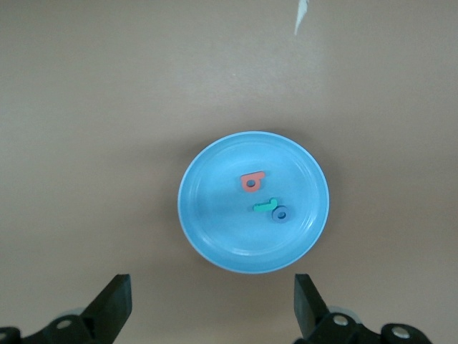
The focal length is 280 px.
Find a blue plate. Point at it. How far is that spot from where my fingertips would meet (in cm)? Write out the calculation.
Where the fingertips would meet: pixel (213, 280), depth ≈ 16.4 cm
Blue plate: pixel (232, 225), depth ≈ 38.6 cm
Ahead = object depth - fingertip depth = 38.6 - 16.4 = 22.2 cm
Right of the fingertips ≈ 1.3 cm
Down from the fingertips ≈ 0.8 cm
Total distance = sqrt(ahead^2 + right^2 + down^2) = sqrt(22.2^2 + 1.3^2 + 0.8^2) = 22.3 cm
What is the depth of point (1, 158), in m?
0.371
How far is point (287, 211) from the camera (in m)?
0.377
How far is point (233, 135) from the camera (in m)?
0.333
